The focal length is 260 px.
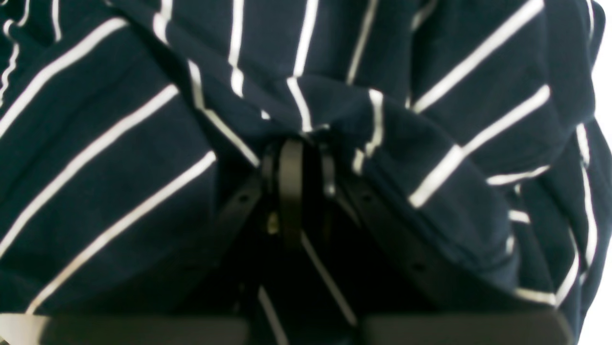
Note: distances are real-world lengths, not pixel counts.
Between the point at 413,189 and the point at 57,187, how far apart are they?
14.0 cm

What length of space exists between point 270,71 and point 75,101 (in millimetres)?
80

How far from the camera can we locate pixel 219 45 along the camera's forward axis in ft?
0.332

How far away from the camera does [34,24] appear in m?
0.106

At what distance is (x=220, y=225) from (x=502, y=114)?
0.357 ft

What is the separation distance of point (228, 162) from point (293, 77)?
0.042m

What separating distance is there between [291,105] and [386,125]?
0.117 ft

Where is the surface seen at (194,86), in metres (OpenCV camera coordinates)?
(-0.044, -0.034, 0.103)

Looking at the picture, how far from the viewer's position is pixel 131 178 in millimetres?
104

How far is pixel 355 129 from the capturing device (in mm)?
99

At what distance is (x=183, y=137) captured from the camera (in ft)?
0.338

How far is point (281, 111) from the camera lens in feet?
0.323

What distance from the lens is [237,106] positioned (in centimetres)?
10.2

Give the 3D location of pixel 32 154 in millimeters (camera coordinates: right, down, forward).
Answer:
(-113, -8, 106)

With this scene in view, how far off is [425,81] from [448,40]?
0.017 metres

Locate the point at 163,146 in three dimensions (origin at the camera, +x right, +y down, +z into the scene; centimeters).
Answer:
(-5.6, -1.0, 10.3)

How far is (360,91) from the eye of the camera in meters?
0.096

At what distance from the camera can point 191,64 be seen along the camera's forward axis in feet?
0.332
